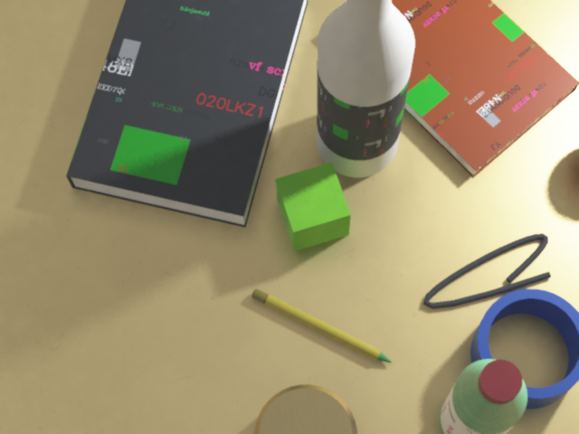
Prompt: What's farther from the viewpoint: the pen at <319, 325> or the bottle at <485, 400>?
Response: The pen.

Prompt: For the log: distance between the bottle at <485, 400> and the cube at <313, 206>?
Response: 9.6 in.

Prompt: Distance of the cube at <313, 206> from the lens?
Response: 39.3 in.

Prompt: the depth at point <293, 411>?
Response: 37.6 in.

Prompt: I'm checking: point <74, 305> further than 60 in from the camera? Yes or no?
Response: No.

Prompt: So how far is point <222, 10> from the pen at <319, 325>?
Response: 12.4 in.

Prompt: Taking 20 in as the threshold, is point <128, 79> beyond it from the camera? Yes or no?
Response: Yes.

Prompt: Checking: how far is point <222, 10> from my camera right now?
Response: 43.0 in.

